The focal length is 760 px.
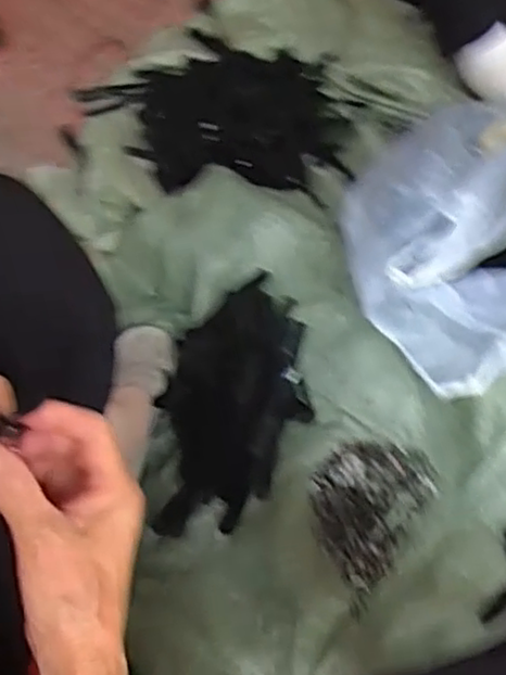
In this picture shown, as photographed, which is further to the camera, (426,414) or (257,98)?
(257,98)

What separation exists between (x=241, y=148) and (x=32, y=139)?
28.8cm

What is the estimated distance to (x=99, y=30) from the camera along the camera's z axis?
112.9 centimetres

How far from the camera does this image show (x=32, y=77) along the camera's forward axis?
3.437 feet

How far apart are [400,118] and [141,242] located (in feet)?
1.314

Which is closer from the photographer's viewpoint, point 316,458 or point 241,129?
point 316,458

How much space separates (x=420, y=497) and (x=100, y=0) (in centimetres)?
88.2

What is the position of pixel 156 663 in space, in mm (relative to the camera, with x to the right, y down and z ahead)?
(-87, 297, 716)

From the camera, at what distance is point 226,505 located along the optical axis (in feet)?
2.601

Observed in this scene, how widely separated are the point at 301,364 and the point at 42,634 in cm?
52.8

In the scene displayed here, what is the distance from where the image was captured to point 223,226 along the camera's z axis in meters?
0.859

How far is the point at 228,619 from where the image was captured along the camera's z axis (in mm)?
739

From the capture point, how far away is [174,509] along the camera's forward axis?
79.2 centimetres

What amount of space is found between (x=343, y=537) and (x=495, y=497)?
16.4cm

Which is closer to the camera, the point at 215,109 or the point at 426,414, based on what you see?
the point at 426,414

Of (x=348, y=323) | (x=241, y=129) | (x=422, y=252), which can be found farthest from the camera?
(x=241, y=129)

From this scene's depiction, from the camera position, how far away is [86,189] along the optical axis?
89.7 cm

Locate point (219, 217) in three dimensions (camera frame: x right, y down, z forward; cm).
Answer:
(-3.8, -13.7, 85.9)

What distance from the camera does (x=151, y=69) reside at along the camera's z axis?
1.035 m

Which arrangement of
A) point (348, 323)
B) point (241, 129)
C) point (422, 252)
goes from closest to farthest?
point (422, 252), point (348, 323), point (241, 129)

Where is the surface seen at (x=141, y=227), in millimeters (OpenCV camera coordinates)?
(-129, -128, 875)

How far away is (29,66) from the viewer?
1054 mm

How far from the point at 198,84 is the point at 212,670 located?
71.5cm
